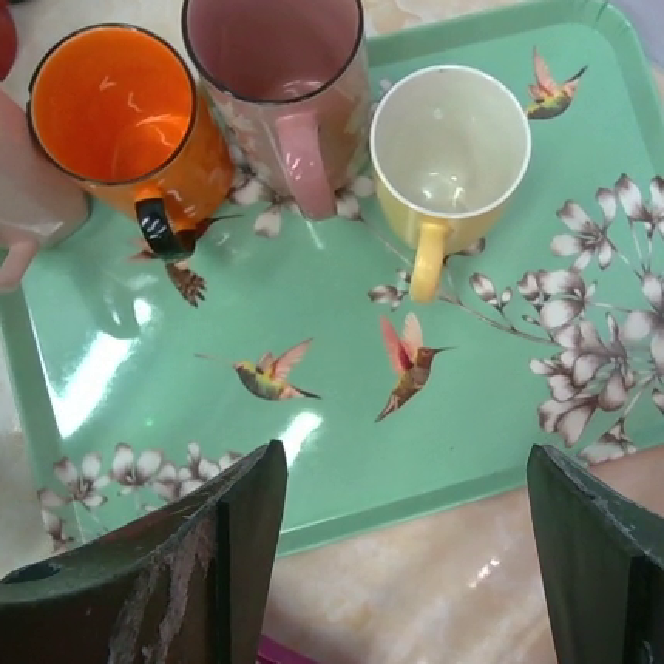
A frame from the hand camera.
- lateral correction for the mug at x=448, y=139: 2.0 cm to the right.
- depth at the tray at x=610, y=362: 39.9 cm.
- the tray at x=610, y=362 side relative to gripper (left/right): Right.
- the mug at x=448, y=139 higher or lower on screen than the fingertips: Higher.
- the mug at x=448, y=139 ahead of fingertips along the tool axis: 26.2 cm.
